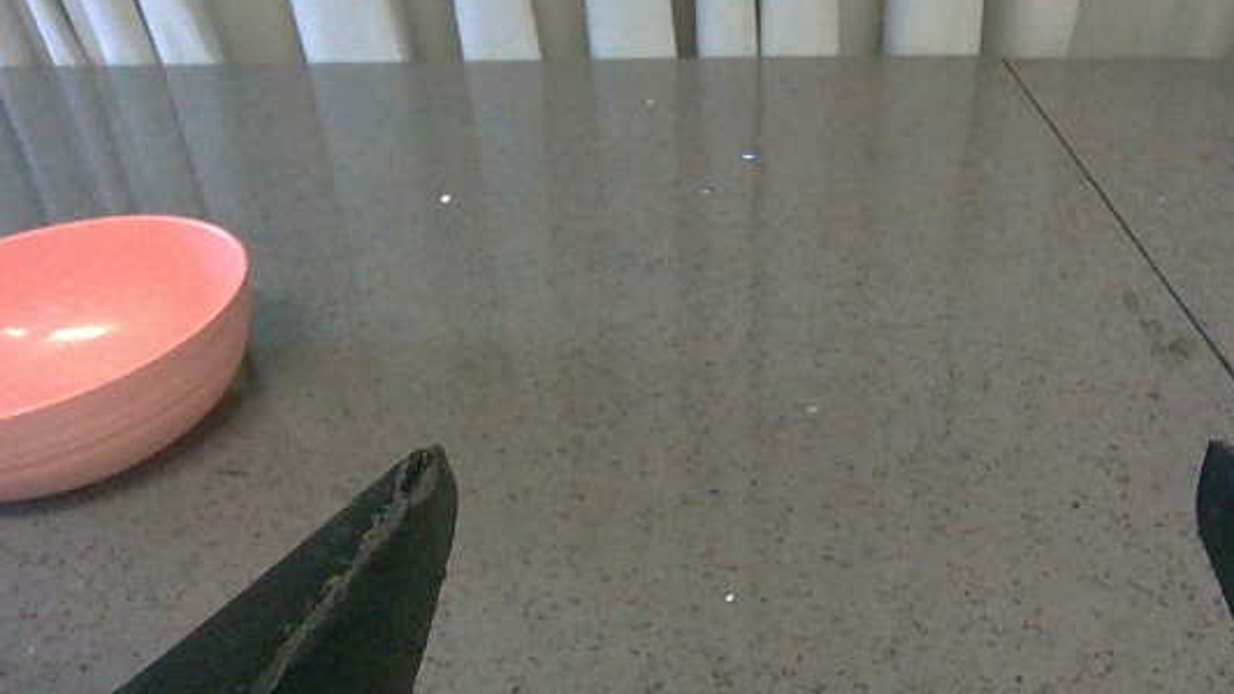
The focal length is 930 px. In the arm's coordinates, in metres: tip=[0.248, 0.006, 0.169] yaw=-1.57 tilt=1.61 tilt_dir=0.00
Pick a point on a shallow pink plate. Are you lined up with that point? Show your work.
Shallow pink plate: at (112, 316)
Where the gripper would land if lowered vertically: below the image
Offset right in the image ≈ -0.275 m
Offset up in the image ≈ 0.257 m
Image right, in the arm's axes = (cos(yaw), sin(yaw)) = (cos(-1.57), sin(-1.57)) = (0.001, -1.000)
Image up, in the arm's axes = (-sin(yaw), cos(yaw)) = (1.000, 0.001)
Move = offset right × image right + offset up × image up = -0.275 × (0.001, -1.000) + 0.257 × (1.000, 0.001) = (0.257, 0.275) m
Target = tip + move = (0.248, 0.006) + (0.257, 0.275) = (0.505, 0.281) m
Length of the move = √(0.257² + 0.275²) = 0.376 m
Lined up (within 0.02 m)? 0.376 ≥ 0.02, so no
